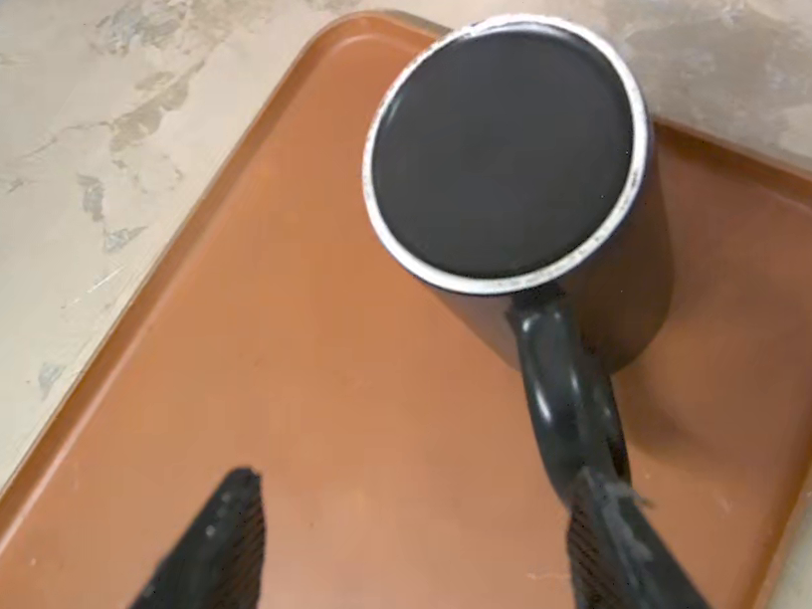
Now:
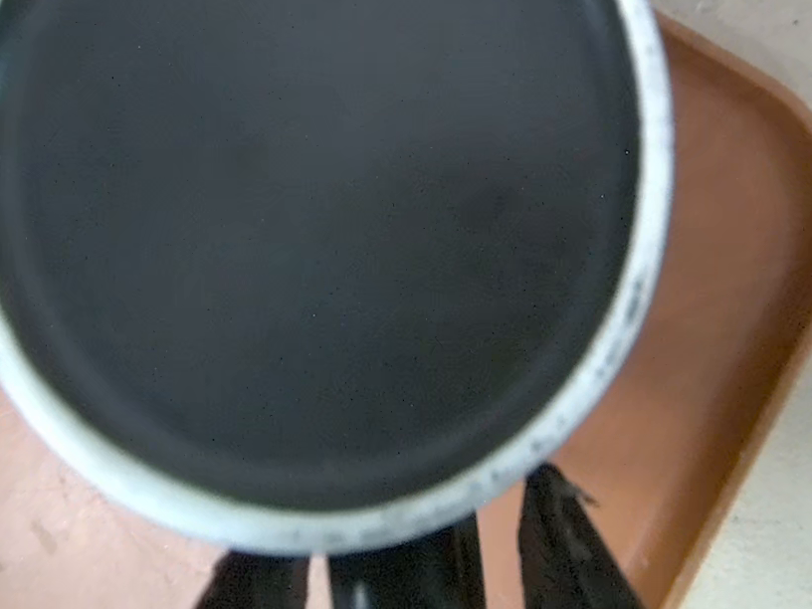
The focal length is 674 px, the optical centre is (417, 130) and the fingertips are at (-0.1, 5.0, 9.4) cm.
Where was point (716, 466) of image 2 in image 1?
[810, 445]
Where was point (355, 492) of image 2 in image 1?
[522, 268]
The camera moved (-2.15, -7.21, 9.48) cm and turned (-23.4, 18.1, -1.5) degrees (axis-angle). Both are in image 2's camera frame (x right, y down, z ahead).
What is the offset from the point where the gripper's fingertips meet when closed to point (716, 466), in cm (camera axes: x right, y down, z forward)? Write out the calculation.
Match in image 1: (810, 445)
Lens distortion: small
Without the rotation = (810, 445) rotated by (23.4, -18.1, 1.5) degrees = (536, 137)
Parallax in y = 137 - 466 = -329 px
Pixels from centre = 137 - 130 = 7 px
Depth = (focal length * move down - pixels from centre * move ahead) / parallax = (674 * (-7.21) - 7 * 9.48) / (-329) = (-4859.54 - 66.36) / (-329) = -4925.9 / (-329) = 15.0 cm
Right of the camera ~ 6.7 cm
Down from the camera ~ 7.0 cm
From the fingertips = (right, down, depth) - fingertips = (6.7, 7.0, 15.0) - (-0.1, 5.0, 9.4) = (6.8, 2.0, 5.6) cm
Would closing now pinch that exact spot? no
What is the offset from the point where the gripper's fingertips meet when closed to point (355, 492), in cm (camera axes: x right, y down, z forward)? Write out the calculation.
Match in image 1: (522, 268)
Lens distortion: small
Without the rotation = (522, 268) rotated by (23.4, -18.1, 1.5) degrees = (304, -14)
Parallax in y = -14 - 492 = -506 px
Pixels from centre = -14 - 130 = -144 px
Depth = (focal length * move down - pixels from centre * move ahead) / parallax = (674 * (-7.21) - (-144) * 9.48) / (-506) = (-4859.54 - (-1365.12)) / (-506) = -3494.42 / (-506) = 6.9 cm
Right of the camera ~ -0.6 cm
Down from the camera ~ 3.5 cm
From the fingertips = (right, down, depth) - fingertips = (-0.6, 3.5, 6.9) - (-0.1, 5.0, 9.4) = (-0.5, -1.5, -2.5) cm
Would closing now pinch that exact spot? no
